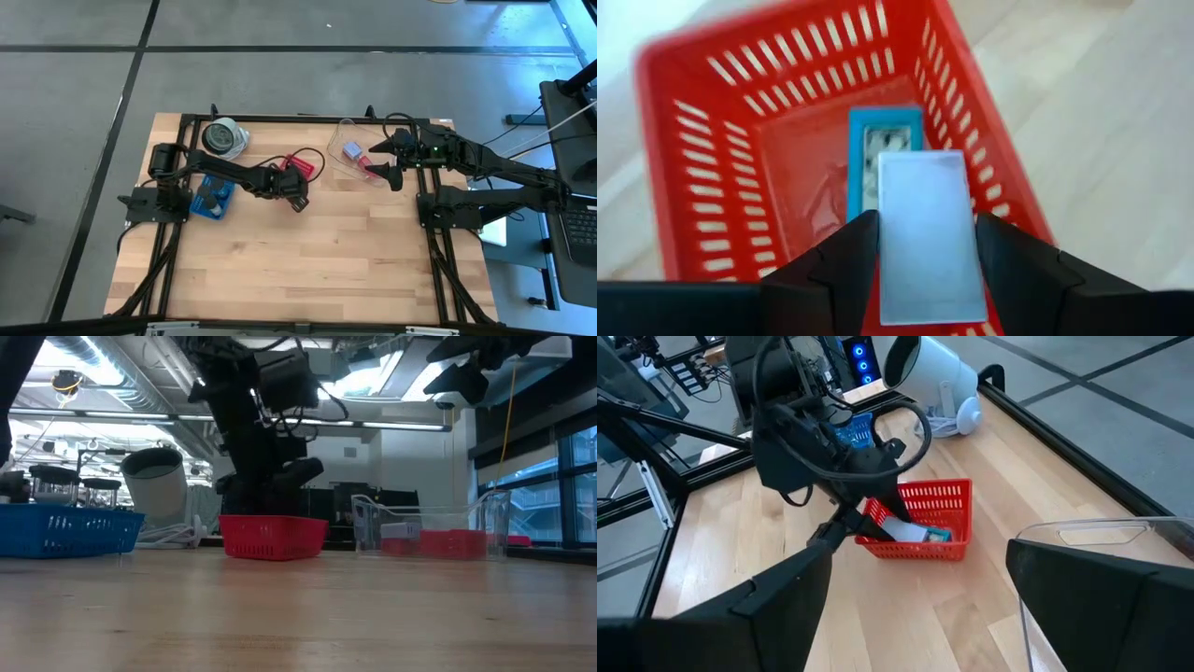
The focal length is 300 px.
### Which way and how far, on each of its three axes, should the hand travel to reach the pale-blue rectangle near (923, 200)?
left by 0.1 cm; up by 1.0 cm; back by 0.1 cm

